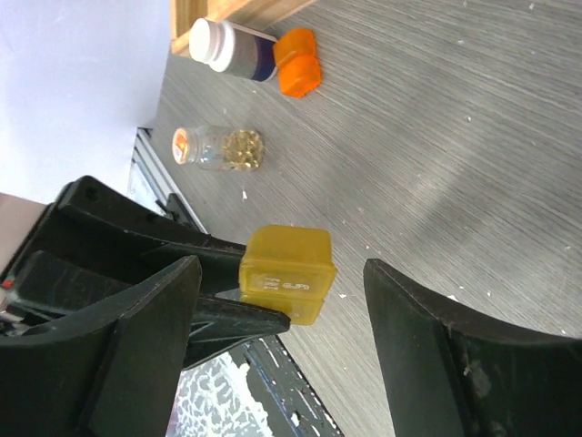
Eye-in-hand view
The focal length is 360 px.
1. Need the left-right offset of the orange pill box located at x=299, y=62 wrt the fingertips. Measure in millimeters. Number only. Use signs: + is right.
+15
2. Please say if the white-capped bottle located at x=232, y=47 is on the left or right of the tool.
left
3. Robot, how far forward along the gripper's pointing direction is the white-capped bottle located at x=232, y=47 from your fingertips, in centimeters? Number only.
27.4
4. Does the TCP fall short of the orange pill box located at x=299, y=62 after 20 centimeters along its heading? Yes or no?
Yes.
